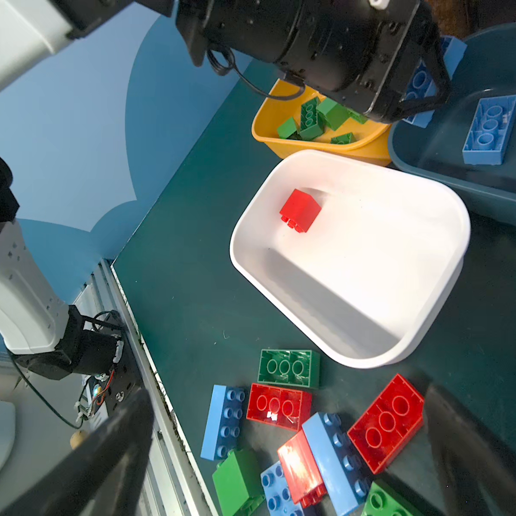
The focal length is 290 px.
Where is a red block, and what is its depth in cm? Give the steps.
Location: (390, 422)
Edge pixels: (361, 455), (417, 391)
Size in the image = √((417 - 361)² + (455 - 391)²) = 85 px
Physical size ≈ 6.4 cm
Depth = focal length × physical size / size in the image = 290 × 6.4 / 85 = 21.8 cm
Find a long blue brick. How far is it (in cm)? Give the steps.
Location: (221, 436)
Edge pixels: (206, 420), (239, 426)
Size in the image = √((239 - 206)² + (426 - 420)²) = 34 px
Physical size ≈ 3.6 cm
Depth = focal length × physical size / size in the image = 290 × 3.6 / 34 = 30.7 cm
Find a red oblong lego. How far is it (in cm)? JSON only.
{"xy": [307, 489], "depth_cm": 23.0}
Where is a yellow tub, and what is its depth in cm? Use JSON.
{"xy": [370, 149], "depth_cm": 32.7}
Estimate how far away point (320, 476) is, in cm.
22.8
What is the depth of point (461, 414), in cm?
7.7
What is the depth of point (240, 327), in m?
0.38
